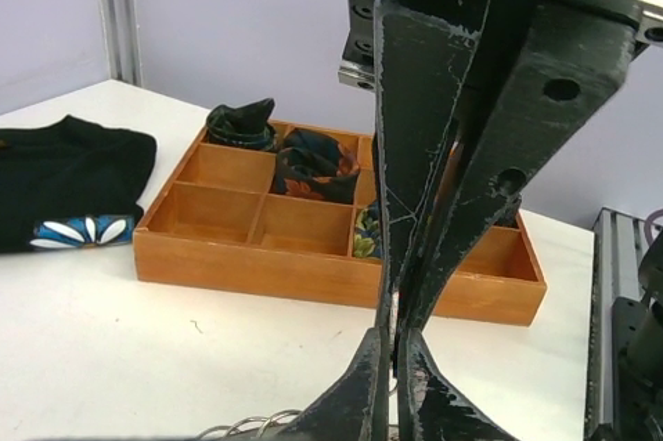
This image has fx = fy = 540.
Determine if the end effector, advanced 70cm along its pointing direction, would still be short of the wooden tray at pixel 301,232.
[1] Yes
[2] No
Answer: [2] No
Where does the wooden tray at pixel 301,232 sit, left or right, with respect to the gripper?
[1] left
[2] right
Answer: [1] left
